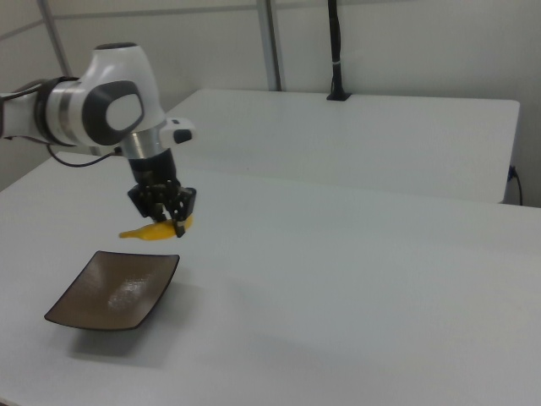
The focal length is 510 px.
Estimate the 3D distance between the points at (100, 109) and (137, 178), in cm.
18.6
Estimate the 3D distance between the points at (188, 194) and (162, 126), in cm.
12.6
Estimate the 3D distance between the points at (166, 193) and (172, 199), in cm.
1.5
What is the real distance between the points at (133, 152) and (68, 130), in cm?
12.5
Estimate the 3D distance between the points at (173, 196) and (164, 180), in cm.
4.0
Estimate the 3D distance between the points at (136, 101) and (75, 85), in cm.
8.8
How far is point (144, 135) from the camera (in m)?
0.828
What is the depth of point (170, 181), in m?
0.895
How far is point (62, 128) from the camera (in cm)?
74.1
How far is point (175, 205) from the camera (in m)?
0.931
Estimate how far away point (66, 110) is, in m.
0.727
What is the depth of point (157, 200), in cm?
92.8
